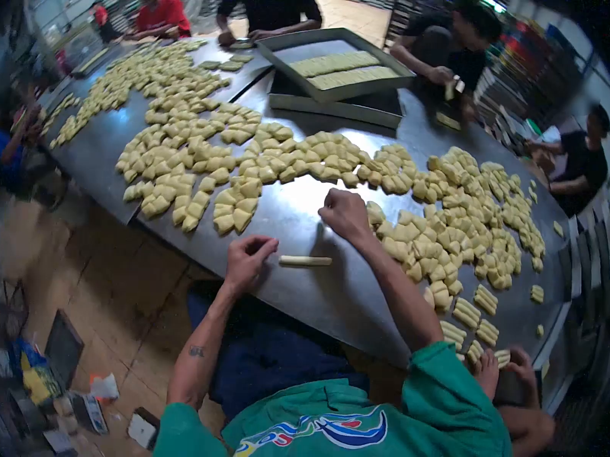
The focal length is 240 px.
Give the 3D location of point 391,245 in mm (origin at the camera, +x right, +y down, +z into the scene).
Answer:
(194, 37, 504)

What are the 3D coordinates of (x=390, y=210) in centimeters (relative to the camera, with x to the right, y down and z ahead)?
(20.7, -4.4, 54.0)

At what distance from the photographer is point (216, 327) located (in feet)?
1.160

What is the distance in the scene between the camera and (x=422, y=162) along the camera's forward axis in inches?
25.78

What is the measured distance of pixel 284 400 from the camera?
1.239 feet

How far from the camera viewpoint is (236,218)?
489 mm

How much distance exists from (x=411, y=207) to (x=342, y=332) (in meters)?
0.349

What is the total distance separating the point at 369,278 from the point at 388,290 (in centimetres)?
10.8

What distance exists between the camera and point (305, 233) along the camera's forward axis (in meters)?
0.502

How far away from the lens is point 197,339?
328 mm

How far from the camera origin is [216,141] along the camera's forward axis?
0.580m

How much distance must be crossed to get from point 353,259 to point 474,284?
14.06 inches

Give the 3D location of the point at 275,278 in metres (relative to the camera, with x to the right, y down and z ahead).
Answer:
(-0.060, 0.103, 0.473)

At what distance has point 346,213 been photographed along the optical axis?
1.249 ft

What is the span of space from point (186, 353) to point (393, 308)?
355 millimetres

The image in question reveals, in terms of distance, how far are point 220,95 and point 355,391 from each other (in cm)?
90.5

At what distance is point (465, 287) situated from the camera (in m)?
0.479
